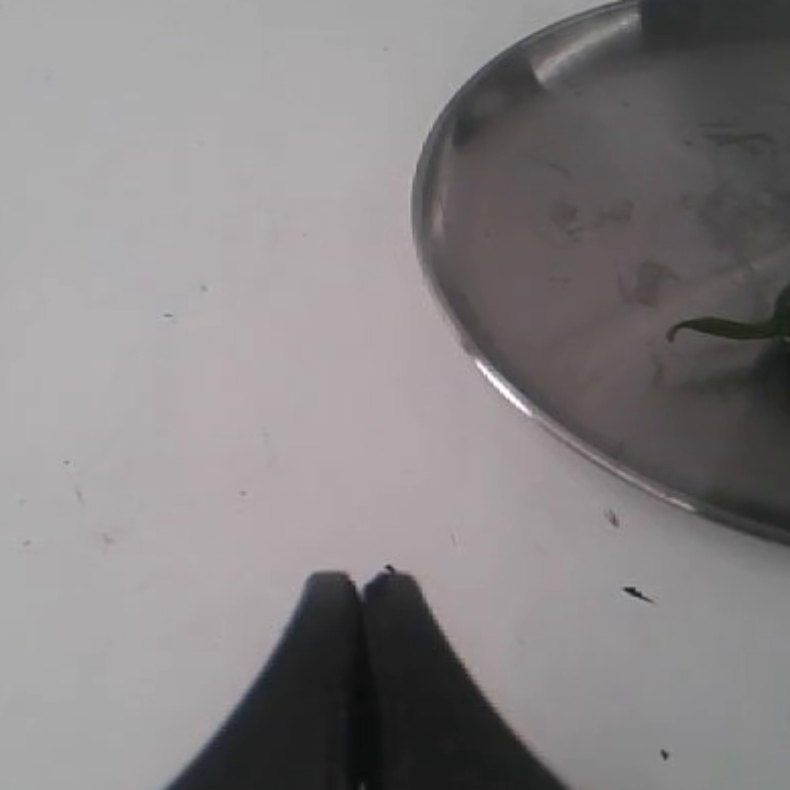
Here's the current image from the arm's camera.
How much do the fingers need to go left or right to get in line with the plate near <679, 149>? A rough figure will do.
For the plate near <679, 149>: 11 cm right.

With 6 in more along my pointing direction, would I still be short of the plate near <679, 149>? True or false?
true

